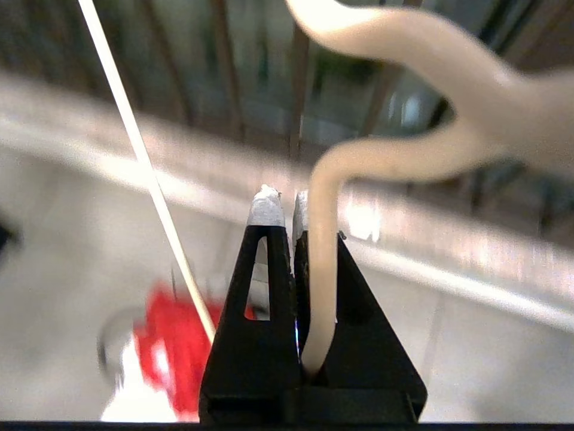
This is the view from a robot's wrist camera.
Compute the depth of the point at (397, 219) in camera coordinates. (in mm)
839 millimeters

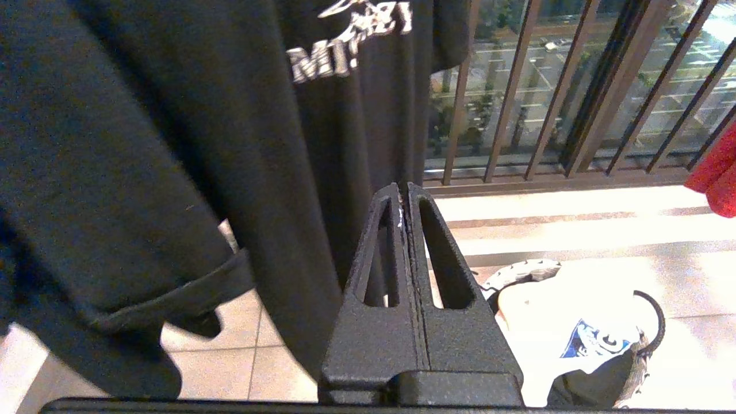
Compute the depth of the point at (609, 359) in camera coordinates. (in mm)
768 millimeters

